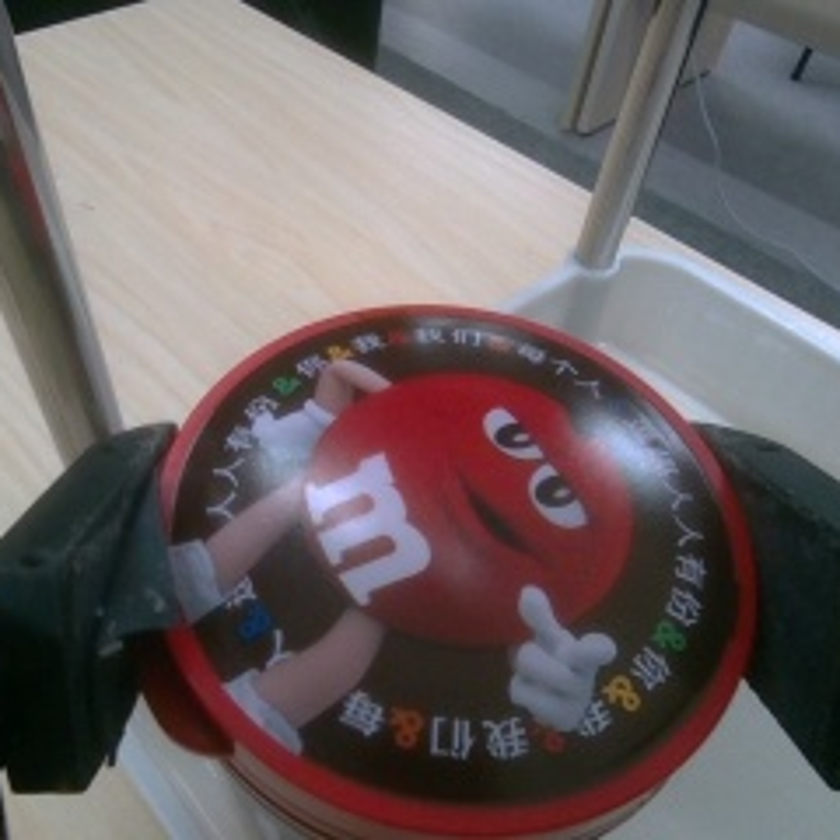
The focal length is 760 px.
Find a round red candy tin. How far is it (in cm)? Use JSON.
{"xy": [460, 554], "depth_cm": 7.7}
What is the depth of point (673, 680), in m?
0.07
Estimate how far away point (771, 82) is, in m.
2.00
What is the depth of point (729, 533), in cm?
8.4
